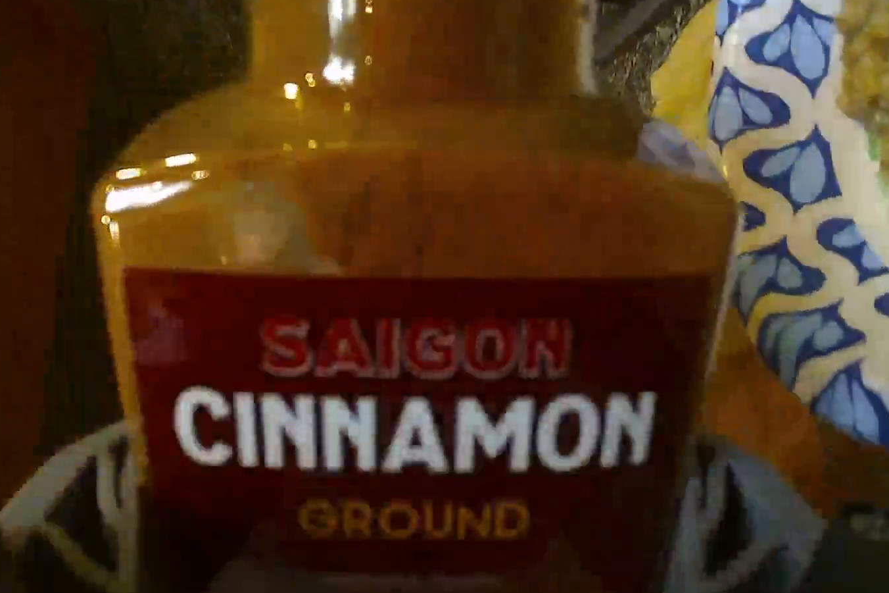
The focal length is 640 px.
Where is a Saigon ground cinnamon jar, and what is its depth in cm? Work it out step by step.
Pixel: (414, 309)
Opposite edges: (110, 333), (729, 255)
Size in the image = sqrt((729 - 110)^2 + (333 - 255)^2) = 624 px
Real size: about 7.3 cm
Depth = focal length * real size / size in the image = 640 * 7.3 / 624 = 7.5 cm
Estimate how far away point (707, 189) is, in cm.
7.0
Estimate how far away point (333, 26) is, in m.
0.07
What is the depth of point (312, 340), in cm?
7.0
